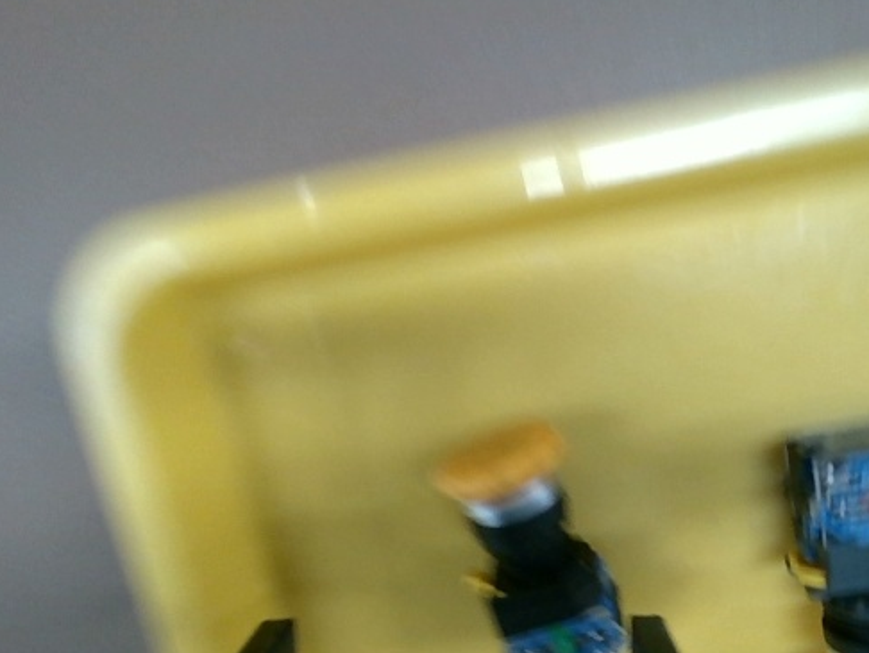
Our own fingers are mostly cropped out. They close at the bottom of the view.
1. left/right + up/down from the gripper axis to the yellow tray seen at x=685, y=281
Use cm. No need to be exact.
right by 6 centimeters; up by 9 centimeters
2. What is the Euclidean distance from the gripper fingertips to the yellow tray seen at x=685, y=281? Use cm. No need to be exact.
12 centimeters
